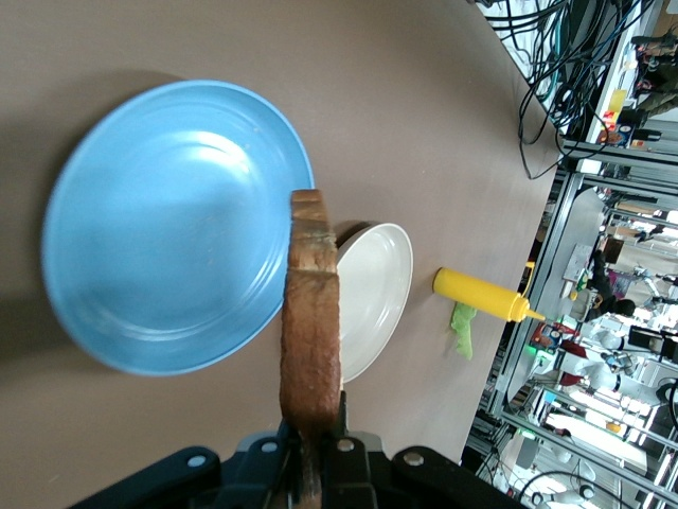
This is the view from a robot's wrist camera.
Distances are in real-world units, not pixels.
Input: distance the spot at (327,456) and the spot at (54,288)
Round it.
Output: around 0.18 metres
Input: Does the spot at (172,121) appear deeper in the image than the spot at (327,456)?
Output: yep
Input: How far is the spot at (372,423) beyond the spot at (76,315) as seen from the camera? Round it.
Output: around 0.47 metres
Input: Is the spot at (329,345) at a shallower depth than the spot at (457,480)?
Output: nope
